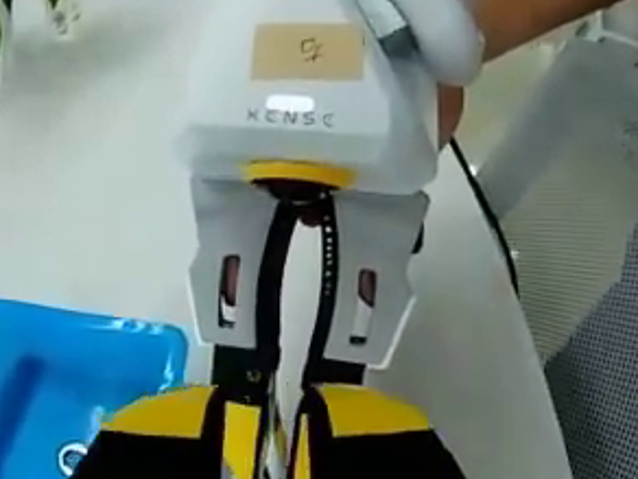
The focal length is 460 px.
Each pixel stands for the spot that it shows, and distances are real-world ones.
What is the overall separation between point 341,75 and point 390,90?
12 mm

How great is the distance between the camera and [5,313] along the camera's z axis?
0.662 feet

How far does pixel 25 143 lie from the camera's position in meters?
0.40

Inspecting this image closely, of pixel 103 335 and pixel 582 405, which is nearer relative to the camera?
pixel 103 335

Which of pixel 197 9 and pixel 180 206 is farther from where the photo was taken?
pixel 197 9

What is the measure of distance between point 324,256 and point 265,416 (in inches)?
2.54

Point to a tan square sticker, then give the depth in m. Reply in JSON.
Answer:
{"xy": [306, 51], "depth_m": 0.096}

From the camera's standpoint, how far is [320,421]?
4.13 inches

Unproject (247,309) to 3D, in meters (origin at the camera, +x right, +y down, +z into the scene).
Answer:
(-0.025, 0.026, 0.165)

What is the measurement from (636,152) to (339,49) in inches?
11.18

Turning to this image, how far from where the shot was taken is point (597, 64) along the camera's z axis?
29.6 centimetres

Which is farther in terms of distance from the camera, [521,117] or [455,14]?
[521,117]

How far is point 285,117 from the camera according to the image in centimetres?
9.5

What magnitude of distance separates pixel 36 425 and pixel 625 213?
0.39m

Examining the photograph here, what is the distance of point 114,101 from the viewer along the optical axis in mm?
474

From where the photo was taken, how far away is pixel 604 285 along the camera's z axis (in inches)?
10.89

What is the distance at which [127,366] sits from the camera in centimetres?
22.0

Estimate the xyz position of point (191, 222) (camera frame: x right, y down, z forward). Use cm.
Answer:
(-9.6, -1.2, 33.9)
